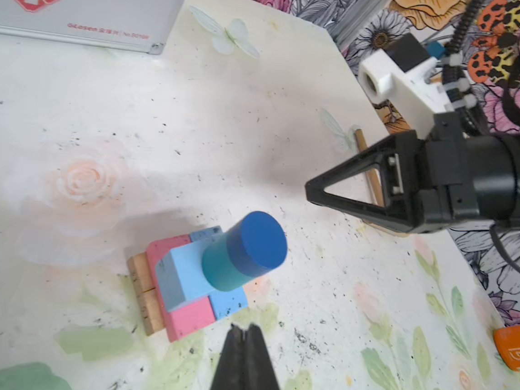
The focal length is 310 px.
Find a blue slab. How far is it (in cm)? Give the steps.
Location: (227, 302)
Opposite edges: (212, 307), (246, 296)
Span in pixels = sqrt((246 - 212)^2 + (307 - 296)^2) = 36 px
Real span ≈ 2.7 cm
Distance = focal length * real span / span in pixels = 310 * 2.7 / 36 = 23.2 cm
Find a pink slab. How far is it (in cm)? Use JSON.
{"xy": [191, 317], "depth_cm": 19.6}
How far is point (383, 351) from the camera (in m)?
0.319
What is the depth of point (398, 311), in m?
0.362
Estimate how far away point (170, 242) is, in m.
0.213
